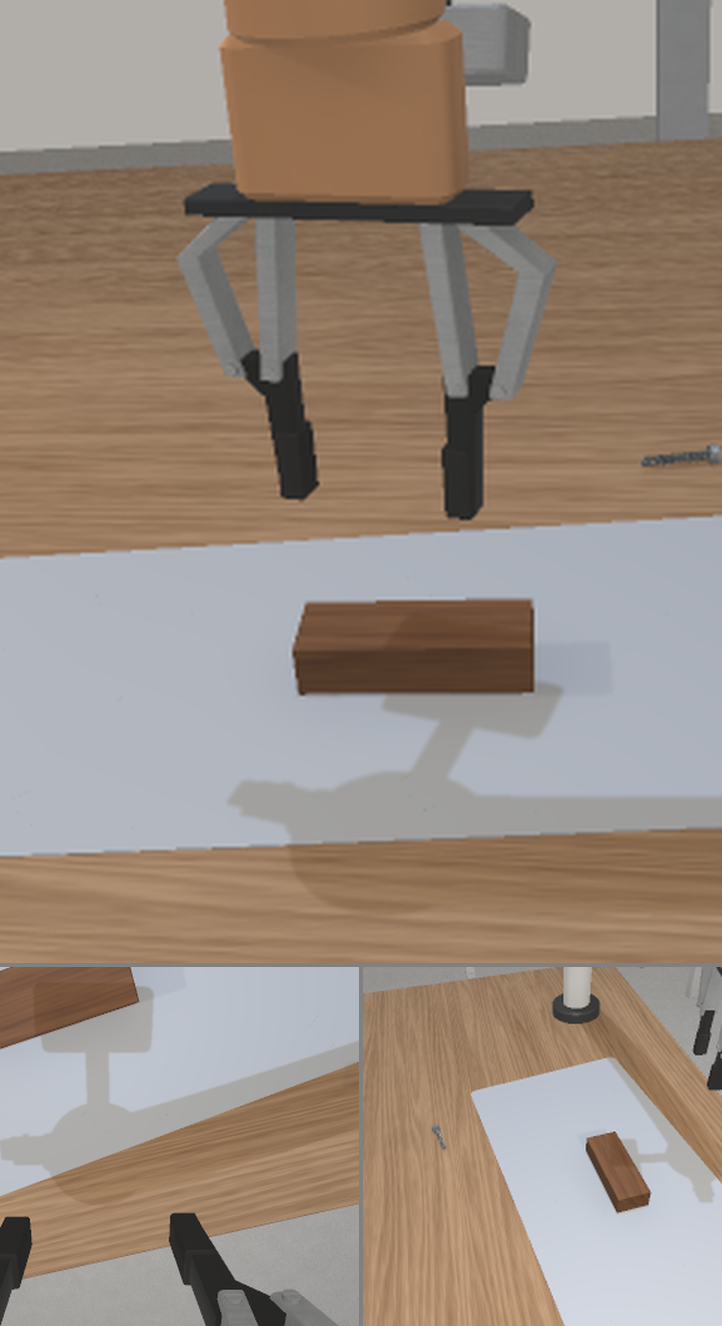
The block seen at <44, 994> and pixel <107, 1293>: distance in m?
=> 1.172 m
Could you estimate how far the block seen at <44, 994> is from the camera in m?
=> 0.213 m
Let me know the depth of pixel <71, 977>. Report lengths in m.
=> 0.214 m
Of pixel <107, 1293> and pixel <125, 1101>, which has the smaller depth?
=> Pixel <125, 1101>
